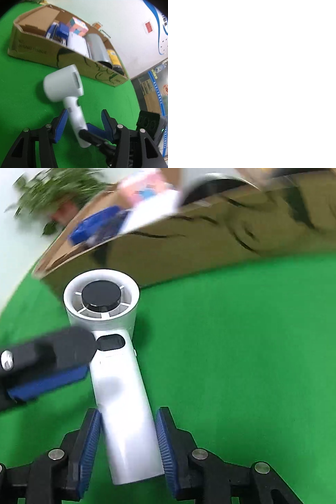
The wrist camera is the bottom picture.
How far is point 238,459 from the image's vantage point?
0.105 metres

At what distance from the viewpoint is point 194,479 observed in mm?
67

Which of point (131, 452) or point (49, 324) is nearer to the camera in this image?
point (131, 452)

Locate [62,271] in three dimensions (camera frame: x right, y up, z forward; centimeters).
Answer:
(-11.6, 7.6, 21.3)

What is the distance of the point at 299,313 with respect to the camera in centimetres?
14.1

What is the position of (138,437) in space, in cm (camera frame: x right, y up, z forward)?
(-1.5, -5.5, 10.6)

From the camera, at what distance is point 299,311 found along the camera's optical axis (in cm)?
14.1

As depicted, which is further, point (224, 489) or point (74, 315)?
point (74, 315)

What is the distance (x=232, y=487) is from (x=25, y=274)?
3.401ft

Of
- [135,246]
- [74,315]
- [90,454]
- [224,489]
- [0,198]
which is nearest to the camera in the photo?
[224,489]

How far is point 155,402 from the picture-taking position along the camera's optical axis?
14.8 cm

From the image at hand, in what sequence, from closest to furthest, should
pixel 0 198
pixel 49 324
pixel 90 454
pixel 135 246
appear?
1. pixel 90 454
2. pixel 135 246
3. pixel 49 324
4. pixel 0 198

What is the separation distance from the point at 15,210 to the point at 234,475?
1.158m

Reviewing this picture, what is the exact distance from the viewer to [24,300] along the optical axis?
21.52 inches

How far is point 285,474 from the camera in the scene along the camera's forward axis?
88 millimetres

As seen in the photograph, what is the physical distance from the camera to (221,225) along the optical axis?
15.7cm

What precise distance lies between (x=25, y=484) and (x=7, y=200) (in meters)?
1.133

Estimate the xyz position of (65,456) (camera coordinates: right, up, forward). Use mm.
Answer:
(-39, -48, 67)

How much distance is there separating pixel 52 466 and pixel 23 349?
5.8 cm

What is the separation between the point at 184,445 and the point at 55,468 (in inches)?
2.17

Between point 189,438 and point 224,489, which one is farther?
point 189,438

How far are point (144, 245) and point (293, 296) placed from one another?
135mm

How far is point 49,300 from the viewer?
0.416 m
